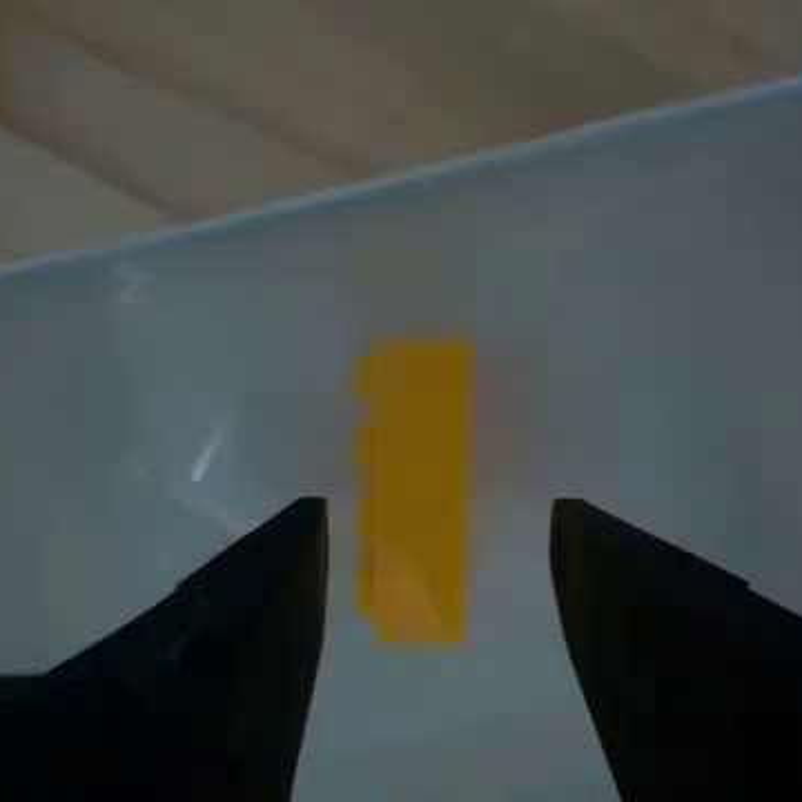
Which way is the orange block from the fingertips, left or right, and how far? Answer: left: 0.3 cm
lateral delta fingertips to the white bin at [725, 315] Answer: right: 7.4 cm
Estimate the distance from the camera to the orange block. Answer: 14.9 cm
